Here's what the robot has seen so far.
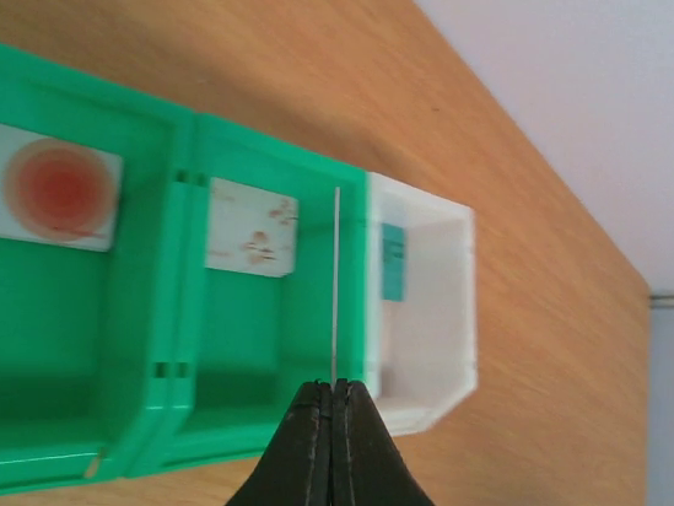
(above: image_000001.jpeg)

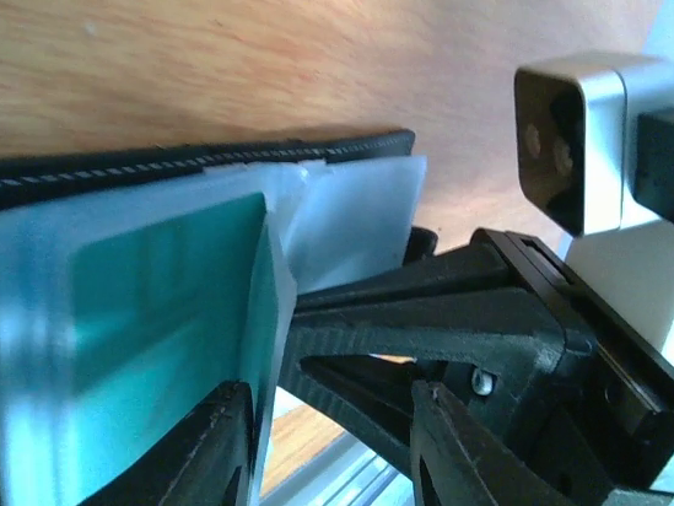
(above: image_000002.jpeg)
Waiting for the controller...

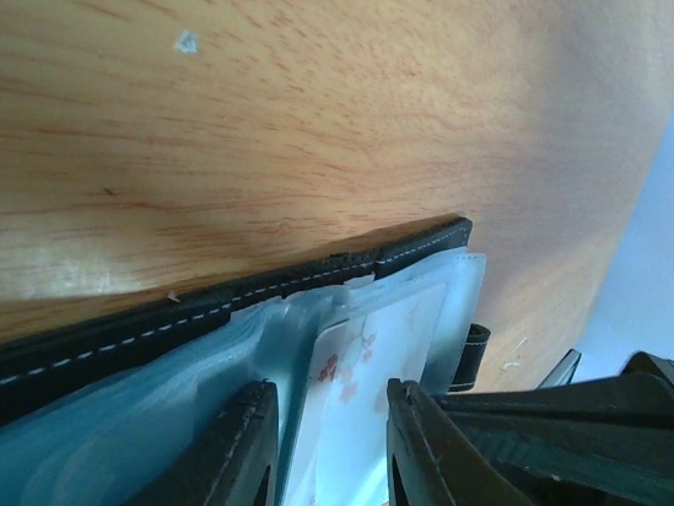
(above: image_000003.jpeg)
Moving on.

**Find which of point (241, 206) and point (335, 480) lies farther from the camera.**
Point (335, 480).

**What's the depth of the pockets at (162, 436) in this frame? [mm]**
Roughly 74 mm.

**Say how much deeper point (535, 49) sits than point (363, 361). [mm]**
Roughly 32 mm.

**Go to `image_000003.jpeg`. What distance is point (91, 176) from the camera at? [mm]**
Roughly 58 mm.

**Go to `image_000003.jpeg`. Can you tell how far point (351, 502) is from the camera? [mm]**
Roughly 151 mm.

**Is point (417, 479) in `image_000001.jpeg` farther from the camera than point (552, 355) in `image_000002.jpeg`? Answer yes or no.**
Yes.

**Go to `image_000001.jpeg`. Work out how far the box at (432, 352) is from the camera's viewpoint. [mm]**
Roughly 390 mm.

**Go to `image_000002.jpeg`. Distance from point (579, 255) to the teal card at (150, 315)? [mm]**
Roughly 129 mm.

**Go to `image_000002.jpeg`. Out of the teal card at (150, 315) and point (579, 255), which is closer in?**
The teal card at (150, 315).

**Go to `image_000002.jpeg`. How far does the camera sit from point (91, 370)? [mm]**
Roughly 92 mm.

